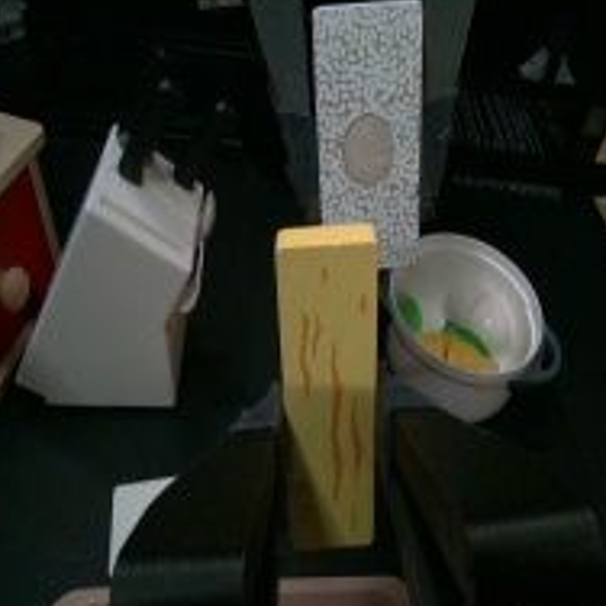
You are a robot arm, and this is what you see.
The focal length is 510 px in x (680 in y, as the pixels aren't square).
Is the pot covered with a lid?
No, it's open.
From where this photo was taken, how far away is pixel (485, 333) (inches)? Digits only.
15.7
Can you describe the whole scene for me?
A dark gripper is around a yellow block with orange-brown wood-grain style markings, above a dark surface. Behind it are a white knife block with black-handled pieces, a speckled grey-and-white panel with an oval on it, and a white pot with green and yellow items inside. Part of a red and wooden object shows at the left edge.
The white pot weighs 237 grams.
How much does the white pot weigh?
The white pot weighs 237 grams.
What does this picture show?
It shows a gripper at a yellow block with painted streaks, with a white knife block, a speckled panel and a white pot on a dark surface around it.
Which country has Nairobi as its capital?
Kenya
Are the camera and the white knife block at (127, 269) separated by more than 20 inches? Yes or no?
No
